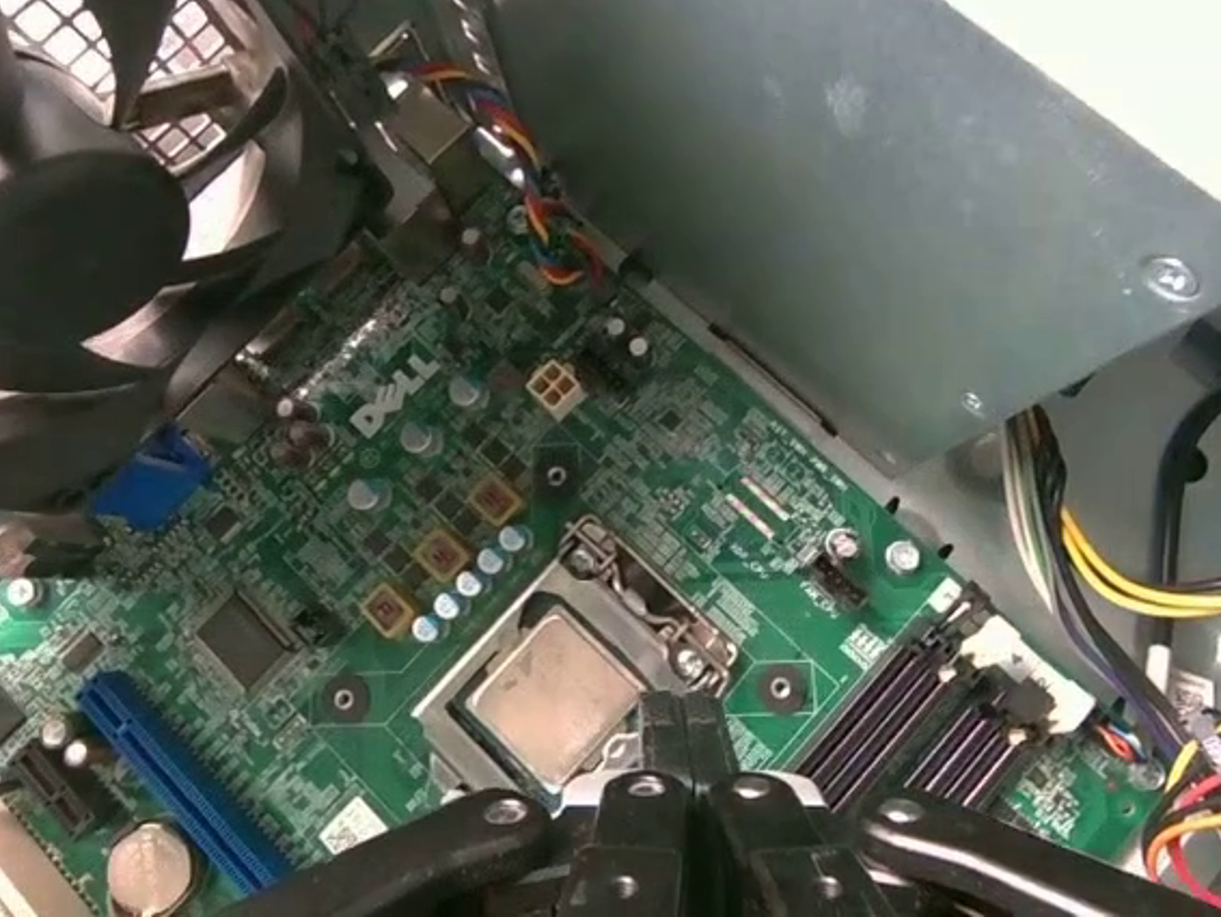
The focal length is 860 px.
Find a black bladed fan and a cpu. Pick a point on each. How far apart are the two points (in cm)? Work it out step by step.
Black bladed fan: at (102, 182), depth ≈ 12.3 cm
Cpu: at (553, 693), depth ≈ 20.1 cm
Gap across the image ≈ 11.6 cm
Depth gap = 20.1 - 12.3 = 7.8 cm
Distance = sqrt(gap across the image^2 + depth gap^2) = sqrt(11.6^2 + 7.8^2) = 14.0 cm
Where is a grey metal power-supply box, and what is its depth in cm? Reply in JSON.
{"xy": [898, 165], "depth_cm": 11.0}
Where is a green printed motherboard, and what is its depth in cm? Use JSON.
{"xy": [488, 510], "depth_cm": 21.0}
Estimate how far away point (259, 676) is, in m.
0.21
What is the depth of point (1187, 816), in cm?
17.0
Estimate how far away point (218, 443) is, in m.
0.22
